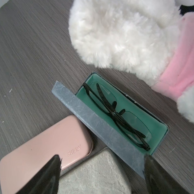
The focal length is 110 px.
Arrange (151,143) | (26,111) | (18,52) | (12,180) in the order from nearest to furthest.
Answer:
(151,143) < (12,180) < (26,111) < (18,52)

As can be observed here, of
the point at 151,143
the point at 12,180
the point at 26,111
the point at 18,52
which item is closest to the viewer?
the point at 151,143

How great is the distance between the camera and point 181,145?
0.536ft

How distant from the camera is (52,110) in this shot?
23.7cm

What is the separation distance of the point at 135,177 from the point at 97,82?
162 mm

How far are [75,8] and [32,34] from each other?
263 millimetres

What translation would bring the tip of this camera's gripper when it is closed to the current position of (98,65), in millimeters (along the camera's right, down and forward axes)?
(-6, -83, 23)

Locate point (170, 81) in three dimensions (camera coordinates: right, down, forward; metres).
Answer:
(0.078, -0.015, 0.108)

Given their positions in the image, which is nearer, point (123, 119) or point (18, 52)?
point (123, 119)

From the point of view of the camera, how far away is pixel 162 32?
0.349 feet

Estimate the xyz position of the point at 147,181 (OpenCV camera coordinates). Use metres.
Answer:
(0.041, 0.063, 0.084)

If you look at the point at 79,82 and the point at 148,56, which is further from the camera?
the point at 79,82

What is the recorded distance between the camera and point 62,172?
191 millimetres

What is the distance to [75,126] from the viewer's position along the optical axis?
0.181m

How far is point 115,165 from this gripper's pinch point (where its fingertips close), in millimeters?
74

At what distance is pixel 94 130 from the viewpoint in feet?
0.412

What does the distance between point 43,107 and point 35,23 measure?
0.734ft

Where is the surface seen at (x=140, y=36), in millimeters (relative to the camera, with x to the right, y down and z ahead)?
(43, -56, 104)

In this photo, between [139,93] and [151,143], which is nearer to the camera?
[151,143]

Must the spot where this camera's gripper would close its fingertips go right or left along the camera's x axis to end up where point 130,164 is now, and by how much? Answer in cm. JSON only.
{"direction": "right", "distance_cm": 2.7}

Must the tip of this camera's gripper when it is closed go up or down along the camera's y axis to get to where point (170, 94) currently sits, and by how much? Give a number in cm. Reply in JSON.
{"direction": "up", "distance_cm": 5.3}

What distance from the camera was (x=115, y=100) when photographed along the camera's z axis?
19.2 cm

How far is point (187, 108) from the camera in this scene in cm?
9.8

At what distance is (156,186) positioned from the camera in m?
0.072

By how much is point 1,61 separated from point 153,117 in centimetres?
39.4

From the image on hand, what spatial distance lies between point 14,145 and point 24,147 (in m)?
0.072
